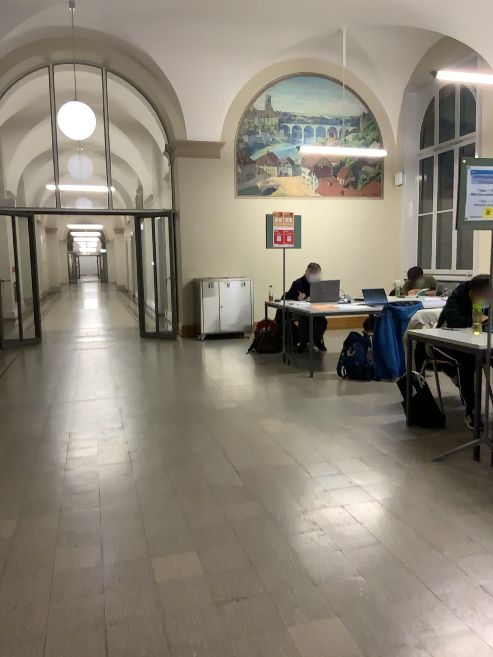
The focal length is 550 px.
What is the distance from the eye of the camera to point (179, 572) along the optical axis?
223 centimetres

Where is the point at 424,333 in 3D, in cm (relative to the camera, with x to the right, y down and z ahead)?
(125, 9, 386)

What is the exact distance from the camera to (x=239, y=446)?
370 centimetres

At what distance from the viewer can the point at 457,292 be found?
4188 mm

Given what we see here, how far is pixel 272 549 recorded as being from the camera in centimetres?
238

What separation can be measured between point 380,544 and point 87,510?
1448 mm

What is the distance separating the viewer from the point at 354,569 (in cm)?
222

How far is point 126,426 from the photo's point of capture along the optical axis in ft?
13.7

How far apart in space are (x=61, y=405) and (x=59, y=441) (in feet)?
3.13

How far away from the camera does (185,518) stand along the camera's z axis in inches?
106

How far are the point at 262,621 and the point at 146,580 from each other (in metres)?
0.52

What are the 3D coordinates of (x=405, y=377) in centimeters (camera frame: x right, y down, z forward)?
(123, 43, 419)

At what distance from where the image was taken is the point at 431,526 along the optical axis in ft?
8.43

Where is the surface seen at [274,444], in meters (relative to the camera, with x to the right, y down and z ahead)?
(0.20, 0.84, 3.74)

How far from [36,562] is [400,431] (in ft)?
8.46

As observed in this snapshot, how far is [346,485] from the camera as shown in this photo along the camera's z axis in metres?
3.05

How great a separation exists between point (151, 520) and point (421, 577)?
1253mm
